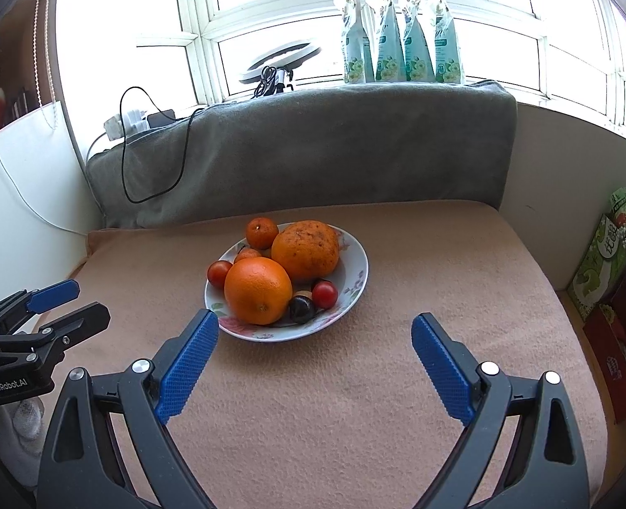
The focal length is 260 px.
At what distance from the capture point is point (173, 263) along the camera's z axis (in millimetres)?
364

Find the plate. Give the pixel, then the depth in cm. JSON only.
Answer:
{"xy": [355, 288], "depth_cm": 23.6}

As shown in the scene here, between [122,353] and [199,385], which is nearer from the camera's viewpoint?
[199,385]

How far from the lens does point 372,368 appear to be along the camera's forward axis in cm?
19.5

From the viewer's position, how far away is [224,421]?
6.73 inches

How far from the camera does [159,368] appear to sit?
6.8 centimetres

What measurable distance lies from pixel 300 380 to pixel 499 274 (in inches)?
9.58

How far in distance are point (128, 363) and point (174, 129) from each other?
1.128ft

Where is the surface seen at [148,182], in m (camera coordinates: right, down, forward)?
(-0.294, -0.125, 0.378)

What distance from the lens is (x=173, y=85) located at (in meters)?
0.753

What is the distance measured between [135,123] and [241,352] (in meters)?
0.463

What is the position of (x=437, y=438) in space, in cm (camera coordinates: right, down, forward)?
(9.1, 13.6, 13.5)

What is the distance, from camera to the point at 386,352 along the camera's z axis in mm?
204

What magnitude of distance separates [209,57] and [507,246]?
122.8 cm

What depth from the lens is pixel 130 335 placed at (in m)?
0.259

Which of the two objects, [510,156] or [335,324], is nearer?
[335,324]

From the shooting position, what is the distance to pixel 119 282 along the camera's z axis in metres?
0.350
